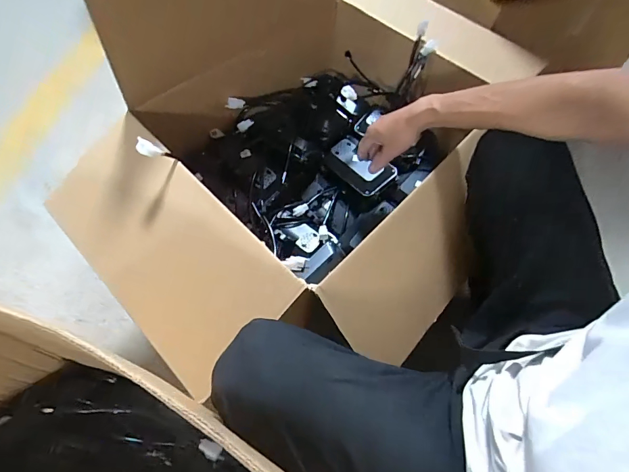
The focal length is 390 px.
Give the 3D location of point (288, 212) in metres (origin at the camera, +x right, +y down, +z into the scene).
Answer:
(-0.056, -0.050, 0.823)

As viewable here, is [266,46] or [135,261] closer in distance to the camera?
[135,261]

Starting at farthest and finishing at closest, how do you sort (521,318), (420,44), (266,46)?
(266,46) → (420,44) → (521,318)

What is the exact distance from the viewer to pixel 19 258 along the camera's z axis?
0.93 m

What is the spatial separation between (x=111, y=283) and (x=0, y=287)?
1.986ft

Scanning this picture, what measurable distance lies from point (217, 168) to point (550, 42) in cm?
84.6

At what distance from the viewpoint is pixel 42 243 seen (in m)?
0.92

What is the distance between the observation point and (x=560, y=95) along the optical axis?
1.416 ft

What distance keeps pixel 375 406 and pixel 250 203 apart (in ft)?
1.54

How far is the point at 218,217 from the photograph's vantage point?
1.806 ft

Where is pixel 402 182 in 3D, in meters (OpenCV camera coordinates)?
(0.189, -0.115, 0.824)

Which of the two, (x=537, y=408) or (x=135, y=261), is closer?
(x=537, y=408)

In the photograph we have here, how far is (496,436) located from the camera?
0.40 m

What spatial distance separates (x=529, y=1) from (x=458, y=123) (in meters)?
0.53

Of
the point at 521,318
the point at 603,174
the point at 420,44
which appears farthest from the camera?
the point at 420,44

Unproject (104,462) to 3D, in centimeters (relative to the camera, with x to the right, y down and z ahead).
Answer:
(-30.9, 33.3, 56.6)

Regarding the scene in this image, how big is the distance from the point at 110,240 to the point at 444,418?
493mm

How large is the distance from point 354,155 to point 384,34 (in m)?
0.26

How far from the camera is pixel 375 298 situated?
22.06 inches

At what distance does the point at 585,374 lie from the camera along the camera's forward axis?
31.5 centimetres

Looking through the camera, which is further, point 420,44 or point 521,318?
point 420,44

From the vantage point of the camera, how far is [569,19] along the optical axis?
0.90 m

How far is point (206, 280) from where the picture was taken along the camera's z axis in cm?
56.0
